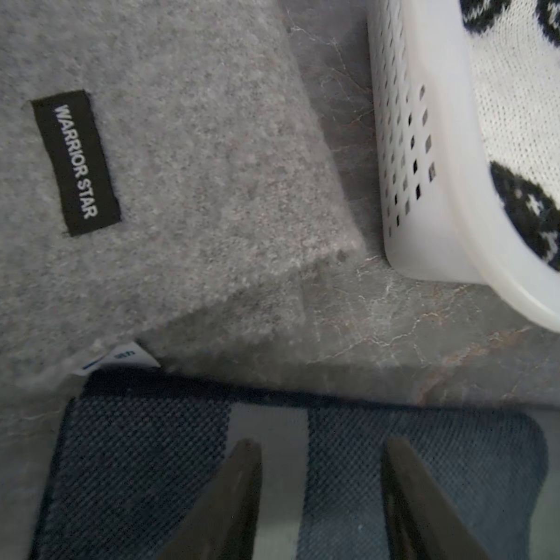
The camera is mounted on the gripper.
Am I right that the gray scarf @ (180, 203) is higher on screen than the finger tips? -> Yes.
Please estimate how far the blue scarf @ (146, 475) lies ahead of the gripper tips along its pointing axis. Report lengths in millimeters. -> 8 millimeters or so.
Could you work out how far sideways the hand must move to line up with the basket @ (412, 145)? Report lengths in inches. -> 1.7 inches to the right to line up with the basket @ (412, 145).
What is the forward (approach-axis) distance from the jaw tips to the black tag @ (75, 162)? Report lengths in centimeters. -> 5.1 centimeters from the fingertips.
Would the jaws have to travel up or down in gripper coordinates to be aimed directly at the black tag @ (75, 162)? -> For pointing at the black tag @ (75, 162), the required vertical shift in the gripper frame is up.
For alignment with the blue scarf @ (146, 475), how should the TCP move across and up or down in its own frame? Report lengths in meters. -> The in-plane displacement from the gripper axis to the blue scarf @ (146, 475) amounts to 0.060 meters to the left and 0.022 meters down.
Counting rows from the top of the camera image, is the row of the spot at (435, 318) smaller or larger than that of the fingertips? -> The row number is smaller for the spot at (435, 318).
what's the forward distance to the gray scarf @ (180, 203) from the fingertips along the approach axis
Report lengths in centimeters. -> Approx. 4.8 centimeters.
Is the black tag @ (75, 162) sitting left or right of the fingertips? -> The answer is left.
